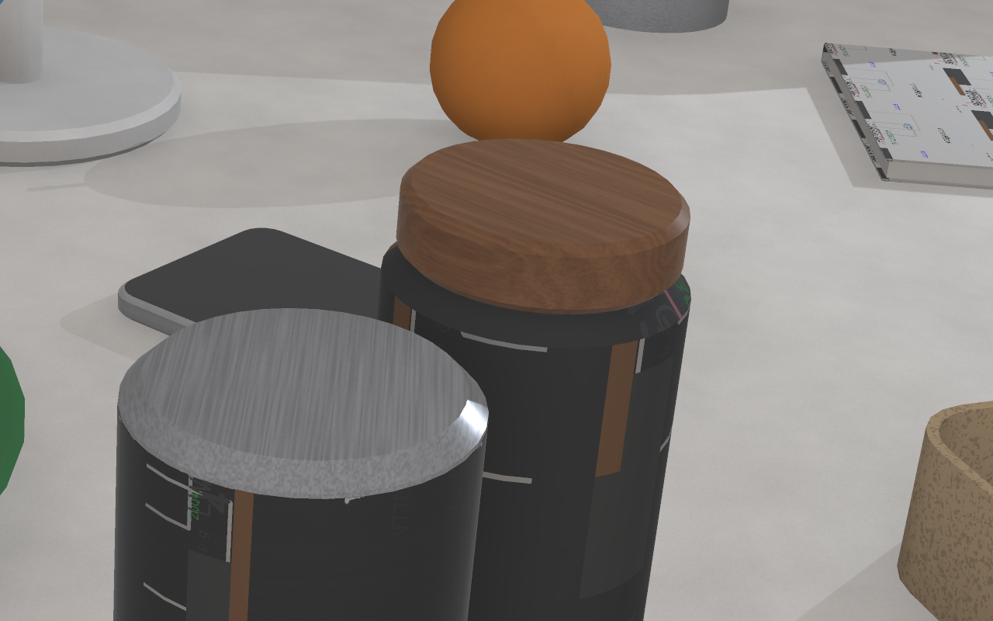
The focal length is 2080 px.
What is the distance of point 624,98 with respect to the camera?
2.932 ft

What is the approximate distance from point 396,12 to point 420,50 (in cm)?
5.5

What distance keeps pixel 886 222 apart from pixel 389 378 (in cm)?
45.4

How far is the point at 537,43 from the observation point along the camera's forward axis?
0.78 meters

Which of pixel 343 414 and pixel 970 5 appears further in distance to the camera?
pixel 970 5

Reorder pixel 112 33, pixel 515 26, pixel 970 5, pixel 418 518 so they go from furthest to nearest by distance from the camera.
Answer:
1. pixel 970 5
2. pixel 112 33
3. pixel 515 26
4. pixel 418 518

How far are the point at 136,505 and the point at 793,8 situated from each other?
73.7 centimetres

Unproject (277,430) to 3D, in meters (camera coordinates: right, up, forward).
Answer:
(-0.037, -0.020, 0.352)

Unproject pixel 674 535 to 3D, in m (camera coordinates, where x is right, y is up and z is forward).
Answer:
(0.049, -0.062, 0.570)

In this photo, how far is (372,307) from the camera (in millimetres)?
664

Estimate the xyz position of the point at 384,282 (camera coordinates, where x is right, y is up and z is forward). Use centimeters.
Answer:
(-2.3, 0.6, 42.2)

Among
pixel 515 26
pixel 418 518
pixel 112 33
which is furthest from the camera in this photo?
pixel 112 33

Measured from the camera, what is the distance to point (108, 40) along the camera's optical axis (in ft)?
2.80

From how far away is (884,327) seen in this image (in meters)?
0.71

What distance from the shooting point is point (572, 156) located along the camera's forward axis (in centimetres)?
43.9

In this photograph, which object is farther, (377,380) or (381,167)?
(381,167)

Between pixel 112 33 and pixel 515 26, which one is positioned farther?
pixel 112 33

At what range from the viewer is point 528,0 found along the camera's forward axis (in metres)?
0.79

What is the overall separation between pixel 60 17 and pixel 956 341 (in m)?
0.43

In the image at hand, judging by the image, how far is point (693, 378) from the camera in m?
0.66

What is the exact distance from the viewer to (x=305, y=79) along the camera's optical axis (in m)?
0.88

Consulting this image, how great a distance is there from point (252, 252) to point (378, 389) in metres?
0.33

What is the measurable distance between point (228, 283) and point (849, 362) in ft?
0.67
